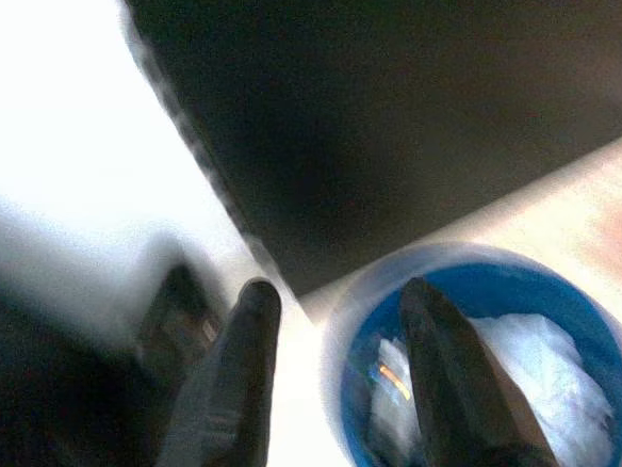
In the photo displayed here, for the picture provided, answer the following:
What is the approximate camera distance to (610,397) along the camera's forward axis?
458 mm

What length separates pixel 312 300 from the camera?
82.5 centimetres

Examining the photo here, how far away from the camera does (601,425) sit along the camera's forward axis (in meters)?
0.467

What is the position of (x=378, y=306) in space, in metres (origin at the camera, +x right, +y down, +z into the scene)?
(0.085, 0.092, 0.545)

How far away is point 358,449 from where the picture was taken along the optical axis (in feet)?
1.471

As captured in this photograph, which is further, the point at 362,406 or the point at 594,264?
the point at 594,264

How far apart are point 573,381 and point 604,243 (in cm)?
43.3

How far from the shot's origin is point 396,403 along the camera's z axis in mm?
590

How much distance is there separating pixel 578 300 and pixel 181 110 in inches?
18.90

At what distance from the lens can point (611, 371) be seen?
457mm

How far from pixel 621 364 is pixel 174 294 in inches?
25.38

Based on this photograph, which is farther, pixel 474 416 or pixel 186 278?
pixel 186 278

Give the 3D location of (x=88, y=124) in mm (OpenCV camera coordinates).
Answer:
(-305, -150, 583)

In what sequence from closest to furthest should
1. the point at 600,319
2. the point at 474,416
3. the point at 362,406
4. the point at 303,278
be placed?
the point at 474,416, the point at 600,319, the point at 362,406, the point at 303,278

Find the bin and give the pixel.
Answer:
(494, 283)

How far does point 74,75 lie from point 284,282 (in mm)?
435

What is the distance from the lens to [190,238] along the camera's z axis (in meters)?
0.792

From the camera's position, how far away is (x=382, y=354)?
0.610 metres
